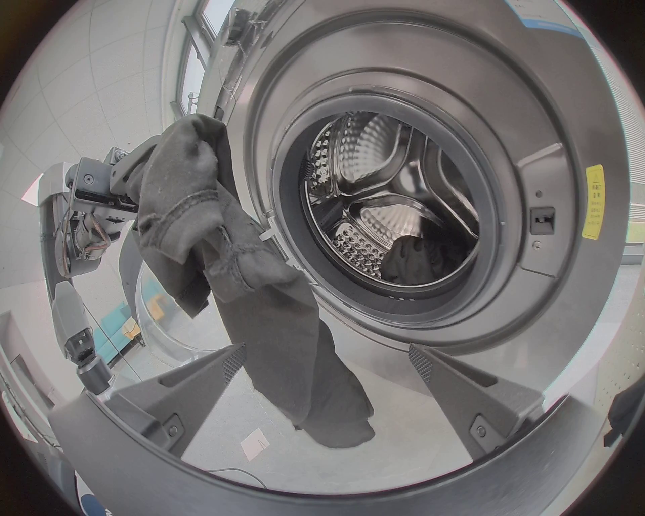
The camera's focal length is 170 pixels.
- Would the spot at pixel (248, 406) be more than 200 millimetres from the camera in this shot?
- yes
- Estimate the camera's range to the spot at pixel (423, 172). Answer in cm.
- 34.1 centimetres
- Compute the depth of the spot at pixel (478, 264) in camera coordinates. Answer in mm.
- 131 millimetres
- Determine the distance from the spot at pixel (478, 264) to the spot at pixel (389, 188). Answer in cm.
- 35.3 centimetres
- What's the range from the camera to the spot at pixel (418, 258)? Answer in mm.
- 337 millimetres
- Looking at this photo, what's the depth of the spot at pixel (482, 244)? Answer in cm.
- 11.9 centimetres
